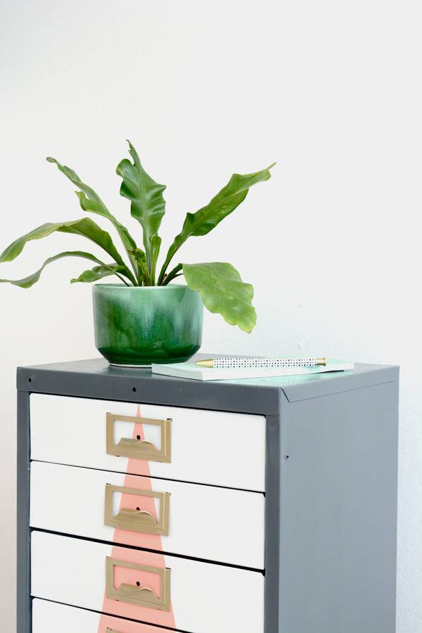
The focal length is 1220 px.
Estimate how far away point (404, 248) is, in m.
1.520
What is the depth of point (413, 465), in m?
1.514
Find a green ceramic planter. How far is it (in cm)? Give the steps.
Location: (146, 323)
Edge pixels: (94, 321), (201, 325)
Apparent size = √((201 - 94)² + (325 - 321)²) = 107 px
True size ≈ 12.2 cm
Distance = focal length · true size / apparent size = 1220 · 12.2 / 107 = 139.1 cm
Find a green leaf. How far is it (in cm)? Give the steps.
Location: (141, 197)
Edge pixels: (129, 142), (150, 271)
Apparent size = √((150 - 129)² + (271 - 142)²) = 131 px
True size ≈ 15.4 cm
Distance = focal length · true size / apparent size = 1220 · 15.4 / 131 = 143.4 cm
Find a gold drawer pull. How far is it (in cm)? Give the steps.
Location: (138, 444)
Edge pixels: (107, 434), (171, 446)
Apparent size = √((171 - 107)² + (446 - 434)²) = 65 px
True size ≈ 6.9 cm
Distance = focal length · true size / apparent size = 1220 · 6.9 / 65 = 129.5 cm
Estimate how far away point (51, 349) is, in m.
1.846
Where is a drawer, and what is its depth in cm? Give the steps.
Location: (150, 440)
Edge pixels: (32, 423), (264, 455)
Apparent size = √((264 - 32)² + (455 - 423)²) = 234 px
True size ≈ 24.9 cm
Distance = focal length · true size / apparent size = 1220 · 24.9 / 234 = 129.8 cm
